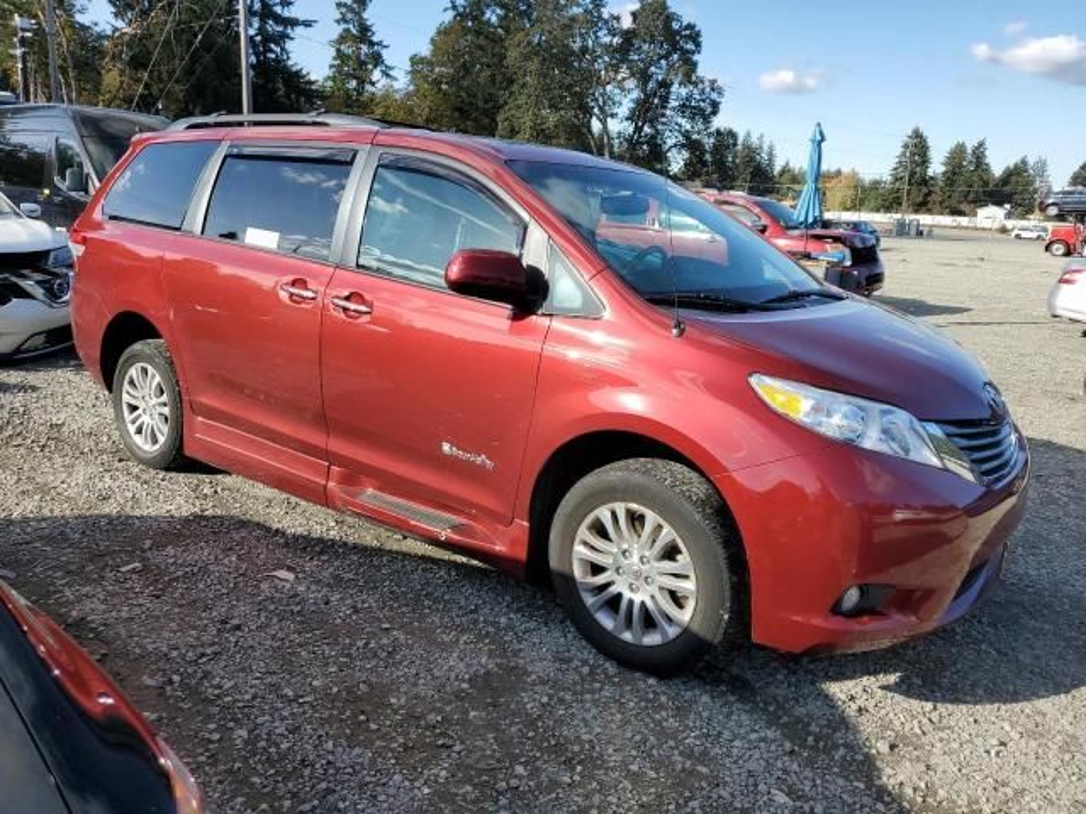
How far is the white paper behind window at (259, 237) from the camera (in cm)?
407.8
